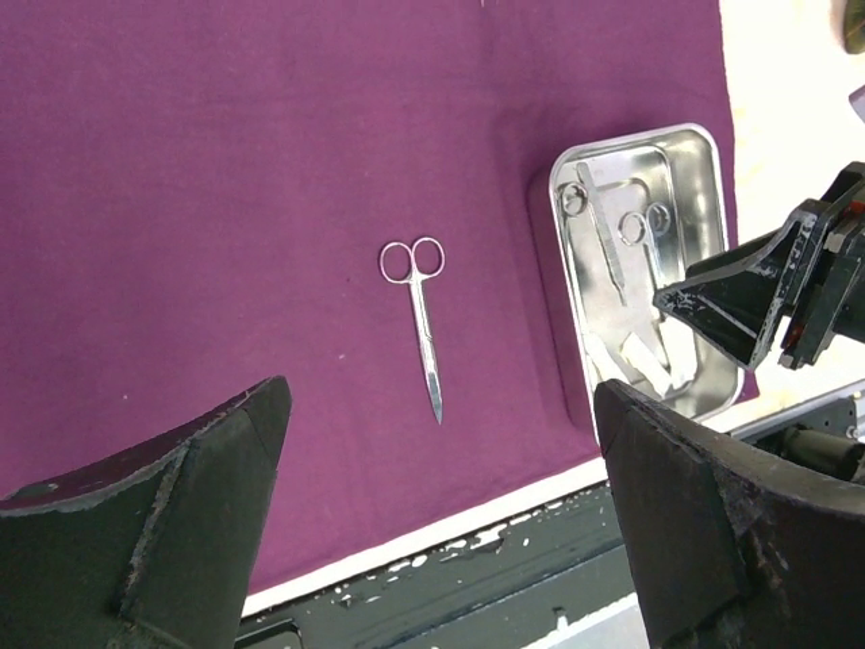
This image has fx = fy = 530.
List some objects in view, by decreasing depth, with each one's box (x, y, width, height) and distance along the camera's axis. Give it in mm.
white plastic piece: [620, 333, 52, 65]; 456 mm
silver scissors: [619, 203, 53, 88]; 449 mm
white plastic piece: [583, 333, 45, 50]; 439 mm
metal tray: [530, 124, 213, 306]; 439 mm
silver scissors: [378, 237, 67, 188]; 381 mm
purple cloth: [0, 0, 734, 590]; 326 mm

